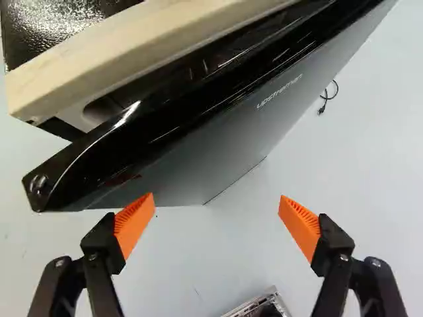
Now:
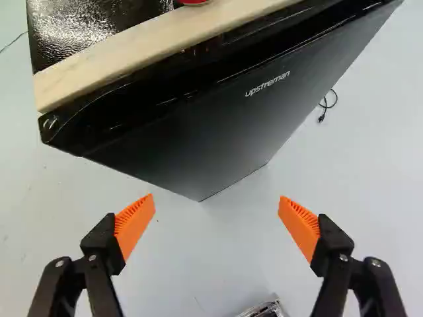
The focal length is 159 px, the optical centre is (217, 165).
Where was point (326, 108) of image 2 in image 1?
[326, 99]
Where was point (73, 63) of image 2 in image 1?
[46, 59]
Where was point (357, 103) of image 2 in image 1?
[358, 94]
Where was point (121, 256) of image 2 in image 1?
on the gripper
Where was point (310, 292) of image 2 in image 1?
[308, 284]
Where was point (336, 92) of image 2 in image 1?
[337, 83]
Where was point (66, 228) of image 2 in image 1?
[65, 225]
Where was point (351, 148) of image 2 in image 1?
[352, 141]
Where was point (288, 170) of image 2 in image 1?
[287, 163]
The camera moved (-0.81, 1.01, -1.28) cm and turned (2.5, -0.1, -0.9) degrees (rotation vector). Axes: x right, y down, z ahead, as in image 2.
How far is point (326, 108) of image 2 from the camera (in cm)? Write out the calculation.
Same point in image 1: (326, 99)
Lens distortion: small
Corrected for the turn = (326, 99) rotated by (-2.5, 0.1, 0.9) degrees = (326, 109)
Disparity in y = 109 − 108 = 1 px, too small to triangulate
Estimated depth ≈ 105.8 cm
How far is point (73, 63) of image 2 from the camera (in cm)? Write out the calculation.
Same point in image 1: (46, 59)
Lens distortion: too large to triangulate
Estimated depth ≈ 15.0 cm
